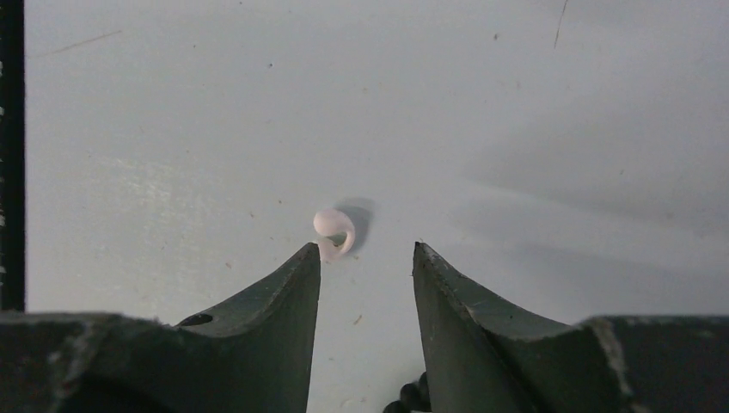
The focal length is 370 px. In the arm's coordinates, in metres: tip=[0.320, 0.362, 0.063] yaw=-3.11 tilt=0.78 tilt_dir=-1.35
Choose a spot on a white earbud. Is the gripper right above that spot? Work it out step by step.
White earbud: at (333, 223)
Where the gripper would land: (383, 229)
Gap right in the image ≈ -0.028 m
Gap up in the image ≈ 0.003 m
Image right, in the arm's axes = (cos(yaw), sin(yaw)) = (cos(-3.11), sin(-3.11)) = (-1.000, -0.032)
Image up, in the arm's axes = (-sin(yaw), cos(yaw)) = (0.032, -1.000)
Move = gap right * image right + gap up * image up = -0.028 * (-1.000, -0.032) + 0.003 * (0.032, -1.000) = (0.028, -0.002) m
Target = tip + move = (0.320, 0.362) + (0.028, -0.002) = (0.348, 0.360) m
Length of the move = sqrt(0.028^2 + (-0.002)^2) = 0.028 m
Lined up (within 0.02 m)? 0.028 >= 0.02, so no
